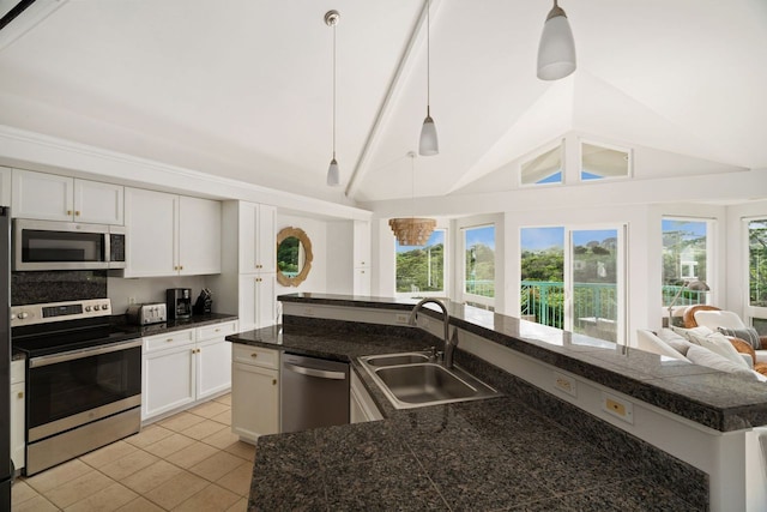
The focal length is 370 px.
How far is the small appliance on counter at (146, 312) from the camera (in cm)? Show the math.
Edges: (127, 315), (167, 312)
True span ≈ 36.9 cm
Apparent span = √((167 − 127)² + (315 − 312)²) = 40 px
Depth = focal length × true span ÷ apparent span = 370 × 36.9 ÷ 40 = 341.3 cm
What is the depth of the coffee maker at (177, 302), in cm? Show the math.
Edges: (178, 287), (178, 319)
True span ≈ 31.6 cm
Apparent span = 319 − 287 = 32 px
Depth = focal length × true span ÷ apparent span = 370 × 31.6 ÷ 32 = 365.4 cm
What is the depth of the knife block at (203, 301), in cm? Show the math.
Edges: (203, 288), (203, 315)
True span ≈ 28.2 cm
Apparent span = 315 − 288 = 27 px
Depth = focal length × true span ÷ apparent span = 370 × 28.2 ÷ 27 = 386.4 cm
